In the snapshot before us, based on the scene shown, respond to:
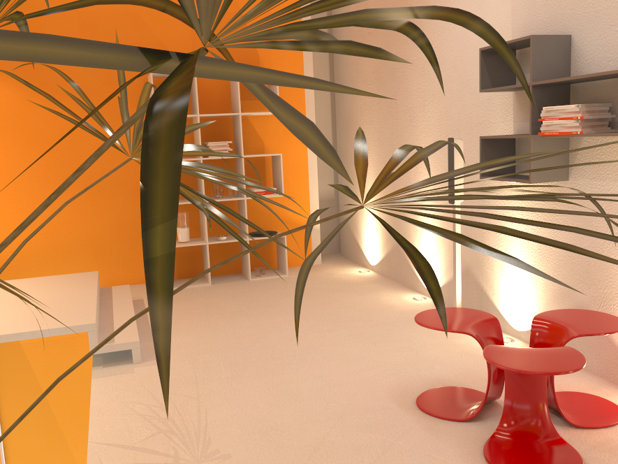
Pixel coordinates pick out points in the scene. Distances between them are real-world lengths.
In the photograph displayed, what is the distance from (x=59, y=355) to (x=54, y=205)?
1455mm

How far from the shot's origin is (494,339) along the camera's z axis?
9.88 ft

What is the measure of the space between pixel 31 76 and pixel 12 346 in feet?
8.29

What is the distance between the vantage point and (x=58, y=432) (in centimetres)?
605

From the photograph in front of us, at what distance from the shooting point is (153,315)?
26 centimetres

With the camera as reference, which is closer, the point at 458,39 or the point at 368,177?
the point at 458,39

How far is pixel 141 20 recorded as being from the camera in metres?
5.79

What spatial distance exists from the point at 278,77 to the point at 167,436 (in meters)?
2.76

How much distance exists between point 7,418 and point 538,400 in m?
5.11

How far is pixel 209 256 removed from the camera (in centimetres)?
629

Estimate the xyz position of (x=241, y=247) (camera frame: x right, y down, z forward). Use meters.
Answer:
(-0.69, 0.16, 6.30)

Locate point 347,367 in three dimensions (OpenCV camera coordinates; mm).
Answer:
(228, 808, 3693)

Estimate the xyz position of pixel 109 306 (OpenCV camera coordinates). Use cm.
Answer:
(-154, 57, 474)

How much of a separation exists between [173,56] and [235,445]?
8.71ft

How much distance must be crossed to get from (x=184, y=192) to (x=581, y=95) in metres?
2.58

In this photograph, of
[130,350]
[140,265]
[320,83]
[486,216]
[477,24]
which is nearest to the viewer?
[320,83]

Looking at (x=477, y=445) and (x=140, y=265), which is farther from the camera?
(x=140, y=265)

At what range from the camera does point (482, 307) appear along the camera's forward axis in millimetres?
4438

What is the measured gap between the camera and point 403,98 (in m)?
5.29

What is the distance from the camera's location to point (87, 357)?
92 centimetres

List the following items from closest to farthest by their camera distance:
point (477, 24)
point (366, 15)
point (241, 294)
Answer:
point (366, 15) → point (477, 24) → point (241, 294)

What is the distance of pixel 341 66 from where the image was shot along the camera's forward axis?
653 centimetres

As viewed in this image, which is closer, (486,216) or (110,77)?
(486,216)
